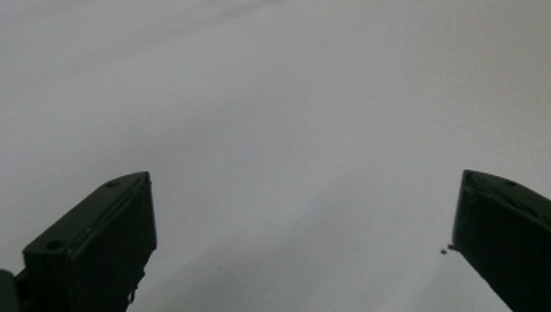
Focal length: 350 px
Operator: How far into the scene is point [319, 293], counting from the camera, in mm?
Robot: 128 millimetres
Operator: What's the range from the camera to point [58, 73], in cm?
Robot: 18.3 centimetres
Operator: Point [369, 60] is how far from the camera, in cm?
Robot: 21.5 centimetres
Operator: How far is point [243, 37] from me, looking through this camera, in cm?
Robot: 21.7 centimetres
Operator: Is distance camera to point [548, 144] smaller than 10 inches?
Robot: yes
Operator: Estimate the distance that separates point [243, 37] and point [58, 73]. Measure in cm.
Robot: 10.4 centimetres
